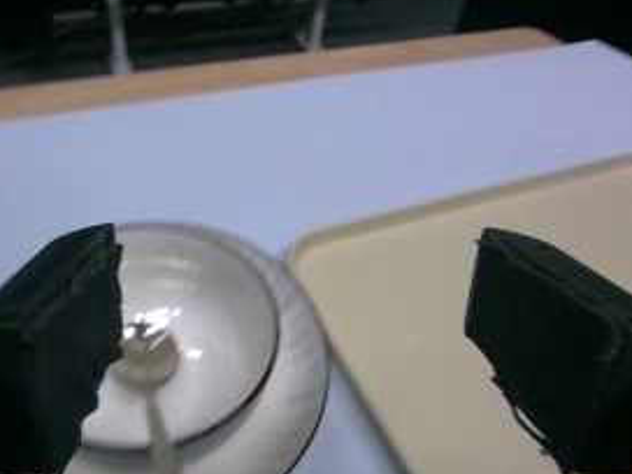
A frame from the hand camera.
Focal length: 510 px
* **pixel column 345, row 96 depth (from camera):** 20.3 in
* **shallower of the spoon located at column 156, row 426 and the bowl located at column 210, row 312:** the spoon
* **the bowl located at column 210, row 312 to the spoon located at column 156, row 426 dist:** 2.9 in
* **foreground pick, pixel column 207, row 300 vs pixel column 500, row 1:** pixel column 207, row 300
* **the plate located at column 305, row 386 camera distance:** 9.7 in
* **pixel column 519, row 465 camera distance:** 10.4 in
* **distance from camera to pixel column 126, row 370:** 9.1 in
